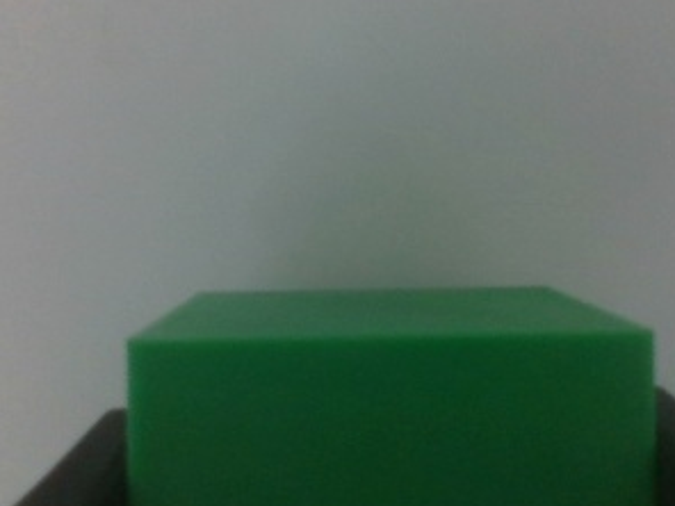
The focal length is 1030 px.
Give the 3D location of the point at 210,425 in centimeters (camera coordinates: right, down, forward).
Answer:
(-1.3, 1.7, 10.4)

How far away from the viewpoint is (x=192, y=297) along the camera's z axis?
16.2 centimetres

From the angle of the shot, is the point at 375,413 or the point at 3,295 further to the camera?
the point at 3,295

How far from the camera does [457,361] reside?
0.104 meters

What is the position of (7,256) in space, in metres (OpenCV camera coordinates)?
(-0.053, 0.000, 0.167)

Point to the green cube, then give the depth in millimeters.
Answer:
(388, 463), 103 millimeters

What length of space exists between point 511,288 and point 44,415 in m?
0.079

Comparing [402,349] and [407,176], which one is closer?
[402,349]

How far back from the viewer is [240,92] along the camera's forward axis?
16.8 centimetres

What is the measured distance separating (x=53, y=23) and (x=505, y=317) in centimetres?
9.2

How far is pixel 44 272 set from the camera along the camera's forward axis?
0.549 ft

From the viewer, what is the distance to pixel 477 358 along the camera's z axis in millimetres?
104

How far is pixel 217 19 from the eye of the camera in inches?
6.63

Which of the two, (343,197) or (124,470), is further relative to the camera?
(343,197)

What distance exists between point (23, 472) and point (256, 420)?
0.255 feet

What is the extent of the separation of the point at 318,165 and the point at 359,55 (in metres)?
0.020

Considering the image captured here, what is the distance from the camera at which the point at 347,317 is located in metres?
0.123

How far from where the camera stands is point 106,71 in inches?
6.60
